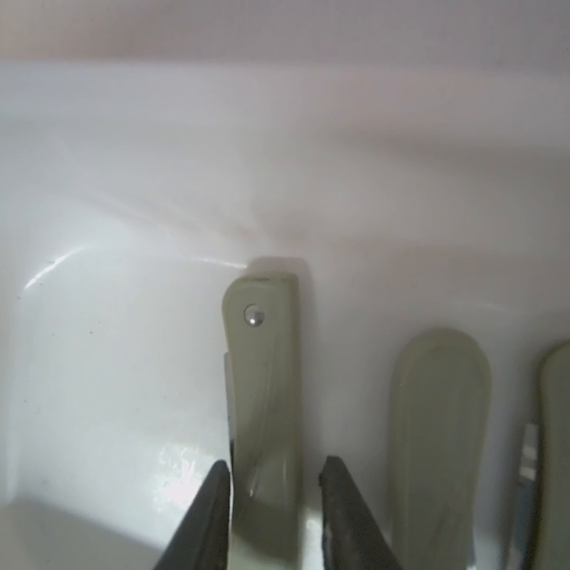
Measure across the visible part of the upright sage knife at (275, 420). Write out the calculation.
True size: about 2.1 cm
Opposite edges: (228, 422), (302, 420)
Apparent size = sqrt((302 - 228)^2 + (422 - 420)^2) = 74 px
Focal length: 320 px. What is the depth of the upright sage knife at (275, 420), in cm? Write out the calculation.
Distance from the camera = focal length * true size / apparent size = 320 * 2.1 / 74 = 9.1 cm
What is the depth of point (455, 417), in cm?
7.9
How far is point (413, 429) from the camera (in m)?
0.08
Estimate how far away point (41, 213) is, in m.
0.11
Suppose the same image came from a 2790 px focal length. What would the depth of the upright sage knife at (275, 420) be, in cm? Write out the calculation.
Distance from the camera = focal length * true size / apparent size = 2790 * 2.1 / 74 = 79.2 cm
